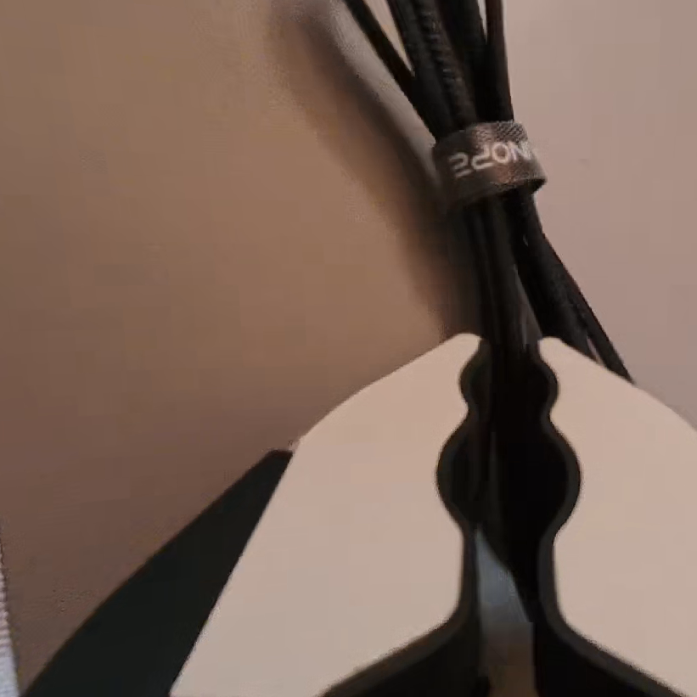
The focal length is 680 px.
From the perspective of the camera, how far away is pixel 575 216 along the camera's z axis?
0.16 metres

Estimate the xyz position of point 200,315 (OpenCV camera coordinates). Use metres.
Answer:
(-0.027, -0.006, 0.151)

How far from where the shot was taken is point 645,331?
6.26 inches

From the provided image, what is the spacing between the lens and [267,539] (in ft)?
0.28

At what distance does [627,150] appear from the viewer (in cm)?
16.6

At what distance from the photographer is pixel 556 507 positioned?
0.322ft

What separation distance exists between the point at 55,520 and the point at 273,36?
109 millimetres

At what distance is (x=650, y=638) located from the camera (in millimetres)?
64

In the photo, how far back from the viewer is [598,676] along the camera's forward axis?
6.3 cm

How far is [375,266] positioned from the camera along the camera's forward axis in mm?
156

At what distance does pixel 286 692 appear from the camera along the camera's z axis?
2.65 inches

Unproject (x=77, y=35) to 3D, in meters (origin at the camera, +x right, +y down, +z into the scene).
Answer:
(-0.050, -0.062, 0.157)

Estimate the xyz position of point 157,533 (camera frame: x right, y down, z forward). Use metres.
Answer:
(-0.034, 0.037, 0.145)
